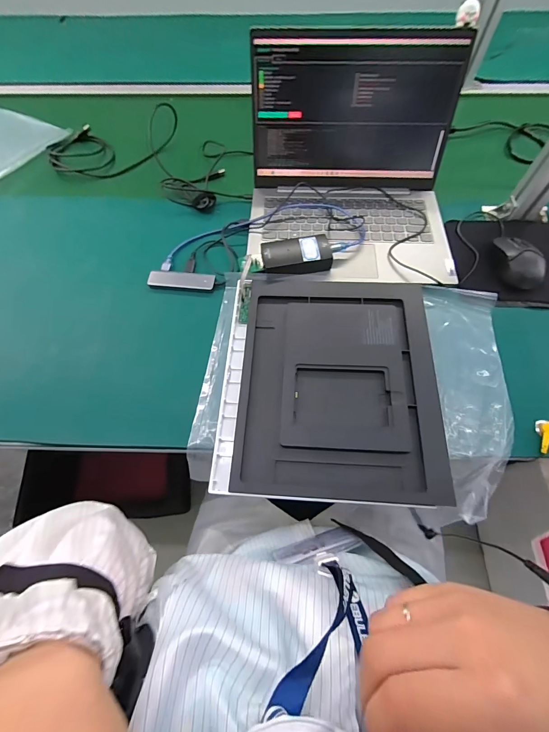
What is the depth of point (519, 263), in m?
0.485
